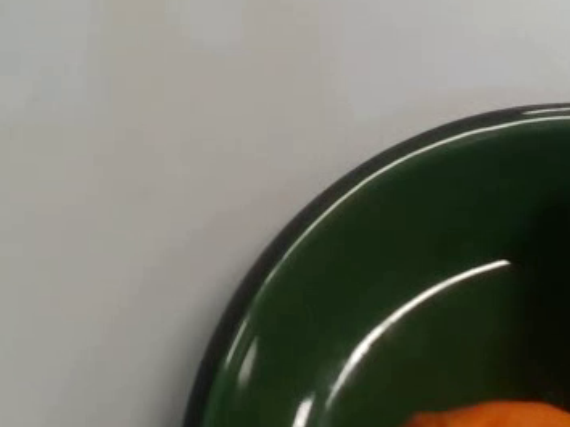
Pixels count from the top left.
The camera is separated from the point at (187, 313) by 24.9 centimeters.
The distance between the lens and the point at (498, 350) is 24.7 centimeters.
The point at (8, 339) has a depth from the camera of 24.4 centimeters.
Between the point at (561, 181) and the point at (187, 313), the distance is 10.2 centimeters.
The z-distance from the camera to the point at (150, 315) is 24.8 centimeters.
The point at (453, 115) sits 27.8 centimeters from the camera.
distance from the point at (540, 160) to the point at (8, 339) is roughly 14.1 centimeters
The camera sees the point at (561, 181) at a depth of 25.1 centimeters.
